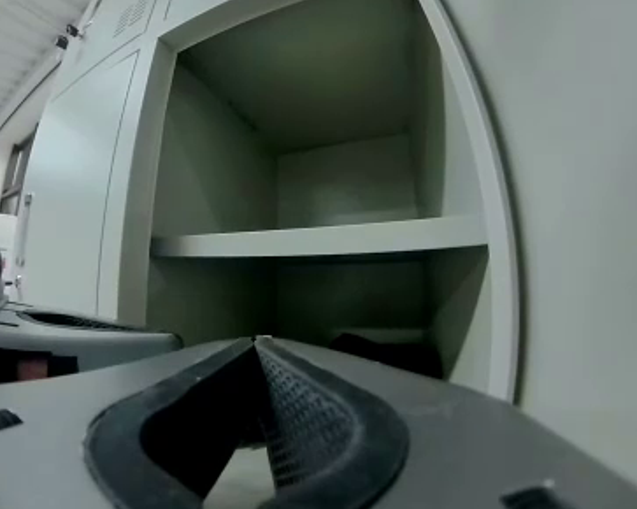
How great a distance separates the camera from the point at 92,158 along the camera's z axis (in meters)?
0.197

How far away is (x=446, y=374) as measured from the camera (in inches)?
12.17

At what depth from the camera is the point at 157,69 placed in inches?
7.55

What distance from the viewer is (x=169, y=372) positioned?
0.077 meters

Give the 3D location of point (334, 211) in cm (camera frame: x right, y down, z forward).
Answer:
(3.4, -8.8, 55.4)

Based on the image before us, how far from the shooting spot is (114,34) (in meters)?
0.216

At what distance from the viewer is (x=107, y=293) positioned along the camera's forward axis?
17.6 centimetres

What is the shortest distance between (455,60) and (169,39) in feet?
0.887

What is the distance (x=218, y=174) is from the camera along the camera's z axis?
0.354 metres

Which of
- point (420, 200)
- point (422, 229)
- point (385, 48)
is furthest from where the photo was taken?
point (420, 200)

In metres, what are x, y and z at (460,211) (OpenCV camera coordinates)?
(0.128, -0.034, 0.231)

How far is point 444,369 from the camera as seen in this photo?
318 mm

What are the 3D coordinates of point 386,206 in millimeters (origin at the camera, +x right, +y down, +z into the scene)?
(138, -93, 530)

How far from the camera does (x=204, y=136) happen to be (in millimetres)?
314

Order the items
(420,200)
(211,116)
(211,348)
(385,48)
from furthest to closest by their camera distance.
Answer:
(420,200)
(211,116)
(385,48)
(211,348)

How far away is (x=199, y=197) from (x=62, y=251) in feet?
0.582

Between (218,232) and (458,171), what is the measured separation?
301 millimetres

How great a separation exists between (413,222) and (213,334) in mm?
292

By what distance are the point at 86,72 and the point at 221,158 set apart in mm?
248

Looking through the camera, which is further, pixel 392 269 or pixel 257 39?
pixel 392 269

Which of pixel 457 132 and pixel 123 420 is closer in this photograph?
pixel 123 420

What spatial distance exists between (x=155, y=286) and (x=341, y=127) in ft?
1.404
